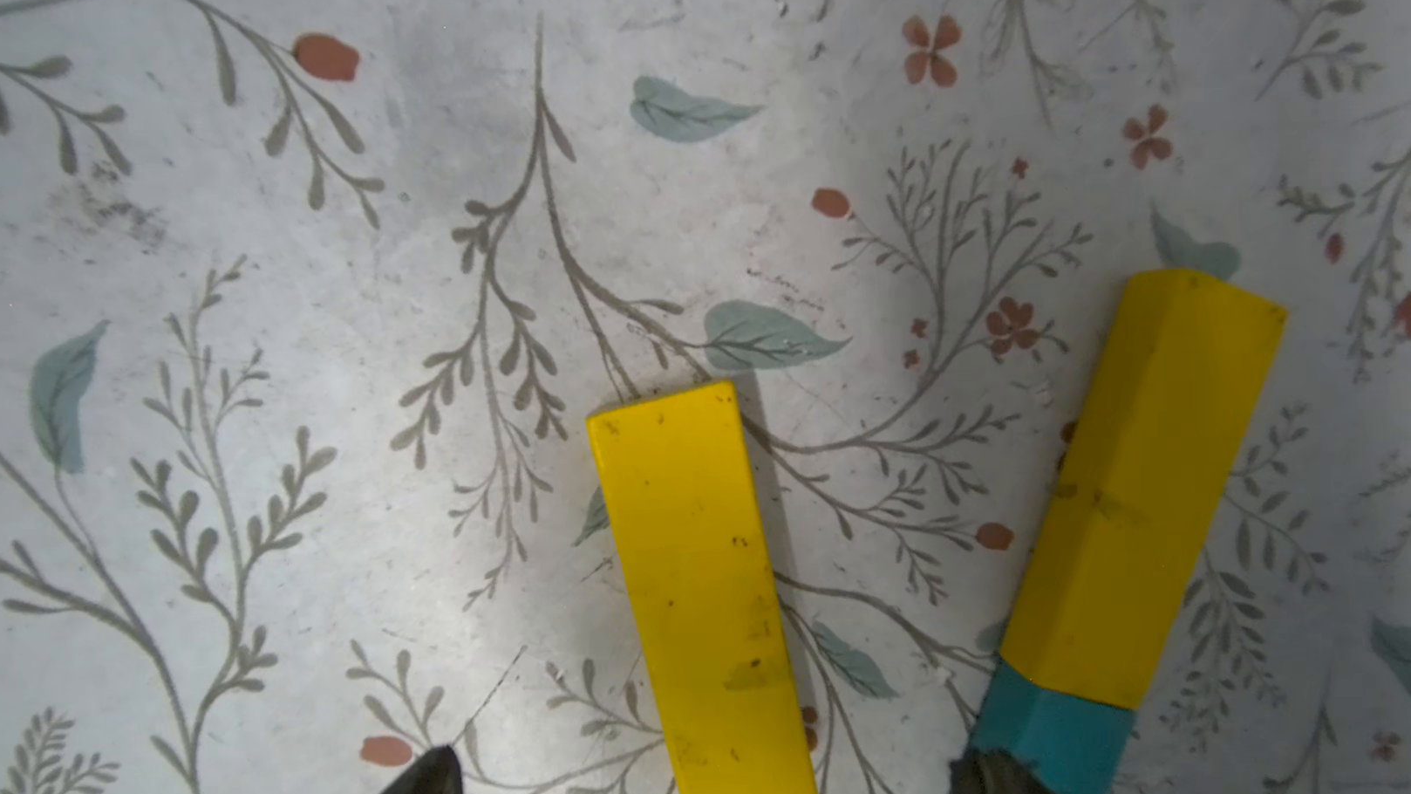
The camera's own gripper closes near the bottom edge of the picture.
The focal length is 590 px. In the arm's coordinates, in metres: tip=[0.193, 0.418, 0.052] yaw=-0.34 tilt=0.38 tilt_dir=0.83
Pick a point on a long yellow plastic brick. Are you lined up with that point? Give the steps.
Long yellow plastic brick: at (670, 448)
Going straight down, the gripper lands at: (711, 694)
Error right in the picture ≈ -0.009 m
Error up in the picture ≈ 0.049 m
Picture right, in the arm's axes = (cos(yaw), sin(yaw)) = (cos(-0.34), sin(-0.34)) = (0.943, -0.333)
Picture up, in the arm's axes = (-sin(yaw), cos(yaw)) = (0.333, 0.943)
Move = error right × picture right + error up × picture up = -0.009 × (0.943, -0.333) + 0.049 × (0.333, 0.943) = (0.008, 0.049) m
New position = tip + move = (0.193, 0.418) + (0.008, 0.049) = (0.201, 0.467) m
Distance to move = √(0.008² + 0.049²) = 0.050 m
Lined up (within 0.02 m)? 0.050 ≥ 0.02, so no
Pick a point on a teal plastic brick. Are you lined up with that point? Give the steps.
Teal plastic brick: at (1065, 735)
Going straight down, the gripper lands at: (711, 694)
Error right in the picture ≈ 0.082 m
Error up in the picture ≈ -0.016 m
Picture right, in the arm's axes = (cos(yaw), sin(yaw)) = (cos(-0.34), sin(-0.34)) = (0.943, -0.333)
Picture up, in the arm's axes = (-sin(yaw), cos(yaw)) = (0.333, 0.943)
Move = error right × picture right + error up × picture up = 0.082 × (0.943, -0.333) + (-0.016) × (0.333, 0.943) = (0.072, -0.042) m
New position = tip + move = (0.193, 0.418) + (0.072, -0.042) = (0.265, 0.376) m
Distance to move = √(0.072² + (-0.042)²) = 0.083 m
Lined up (within 0.02 m)? 0.083 ≥ 0.02, so no
